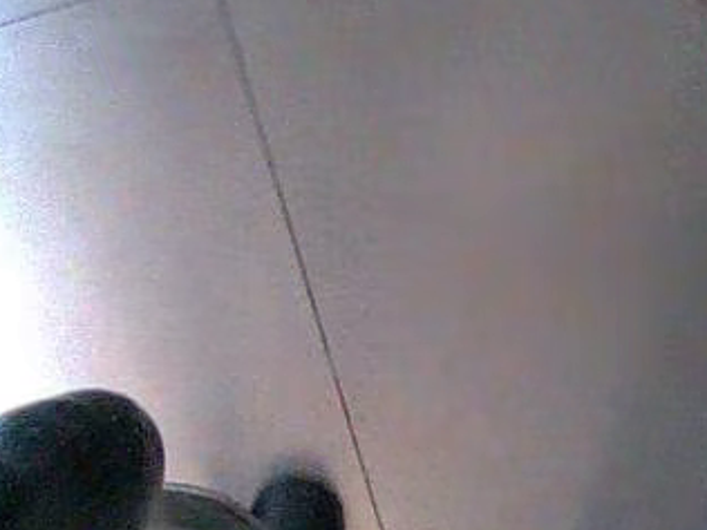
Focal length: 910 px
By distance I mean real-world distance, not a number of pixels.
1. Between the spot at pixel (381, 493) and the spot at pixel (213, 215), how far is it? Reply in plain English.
~22.3cm
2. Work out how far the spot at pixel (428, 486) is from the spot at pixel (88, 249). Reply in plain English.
roughly 28.6cm
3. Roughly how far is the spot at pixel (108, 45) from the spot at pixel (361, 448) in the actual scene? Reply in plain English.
The distance is about 33.3cm.
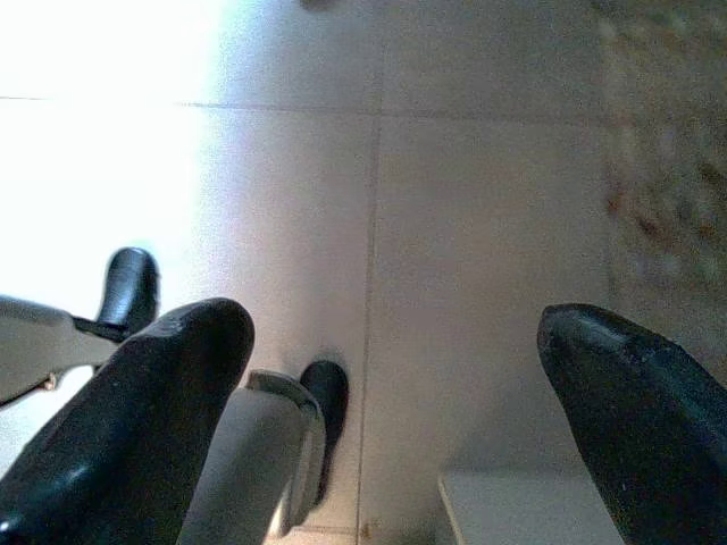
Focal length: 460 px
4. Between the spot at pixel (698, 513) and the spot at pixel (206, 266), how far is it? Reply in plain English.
~62.4cm
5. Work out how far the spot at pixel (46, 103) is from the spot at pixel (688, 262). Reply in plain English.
roughly 92.0cm
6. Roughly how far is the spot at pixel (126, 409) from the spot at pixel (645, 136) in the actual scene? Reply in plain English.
The distance is about 75.3cm.
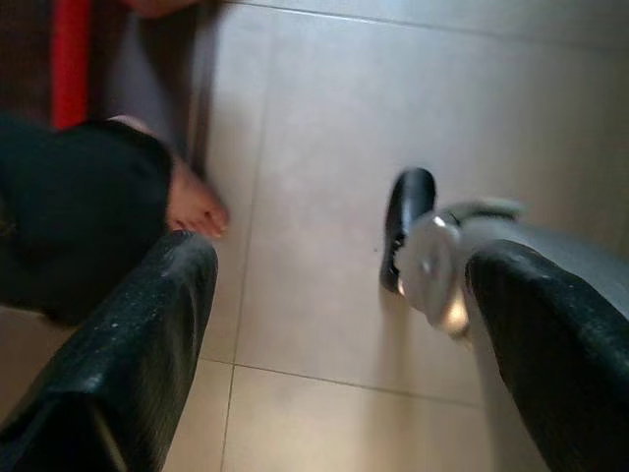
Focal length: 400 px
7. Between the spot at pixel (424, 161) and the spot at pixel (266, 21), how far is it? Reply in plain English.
~32.0cm
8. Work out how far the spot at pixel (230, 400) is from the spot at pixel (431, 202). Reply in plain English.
roughly 47.0cm
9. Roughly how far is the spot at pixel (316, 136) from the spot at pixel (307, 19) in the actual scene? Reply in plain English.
The distance is about 17.6cm.
